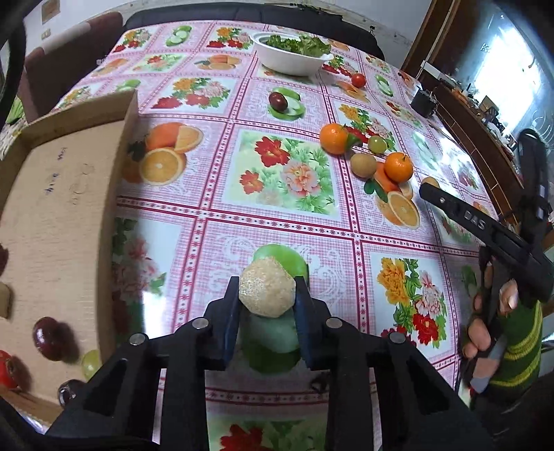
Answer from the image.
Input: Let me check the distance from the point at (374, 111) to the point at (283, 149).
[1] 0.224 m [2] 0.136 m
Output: [1] 0.224 m
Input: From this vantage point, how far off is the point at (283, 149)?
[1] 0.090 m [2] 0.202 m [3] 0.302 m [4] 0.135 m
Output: [2] 0.202 m
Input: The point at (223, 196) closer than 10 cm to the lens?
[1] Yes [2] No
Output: [2] No
